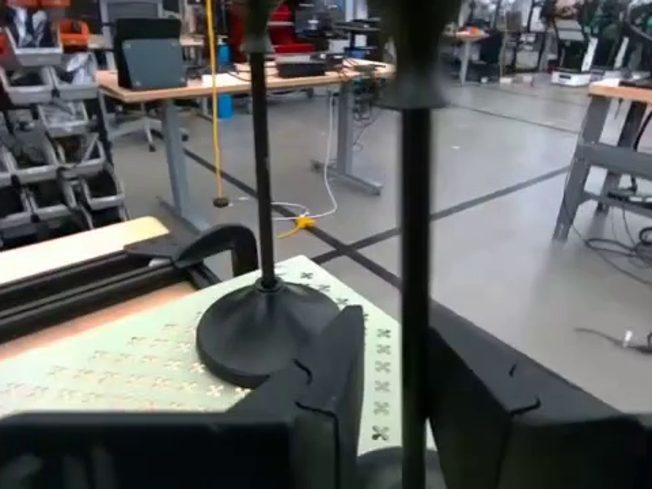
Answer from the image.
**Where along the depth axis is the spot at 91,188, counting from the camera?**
About 76.3 in.

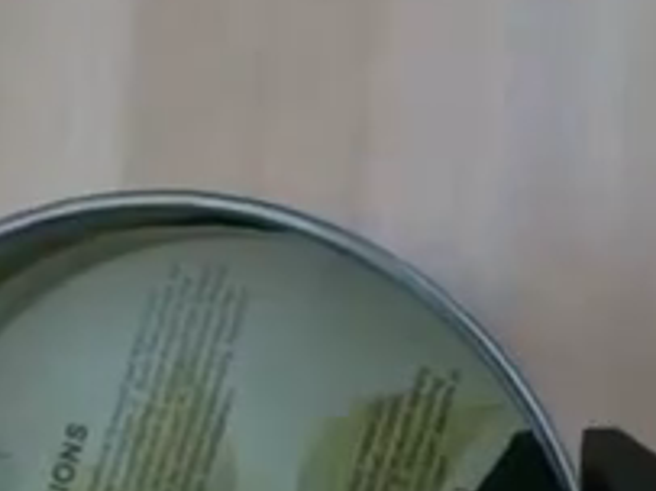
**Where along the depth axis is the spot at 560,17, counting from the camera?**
About 7.0 in.

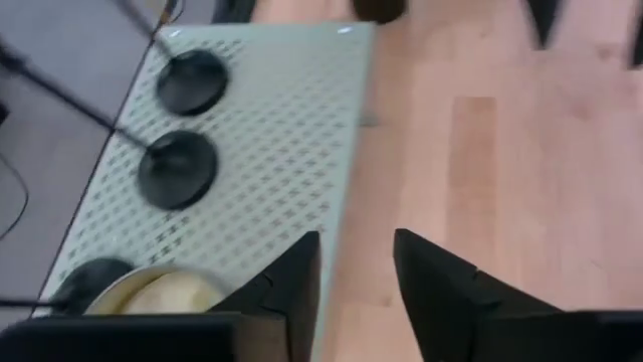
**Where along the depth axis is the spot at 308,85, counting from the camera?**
About 10.3 in.

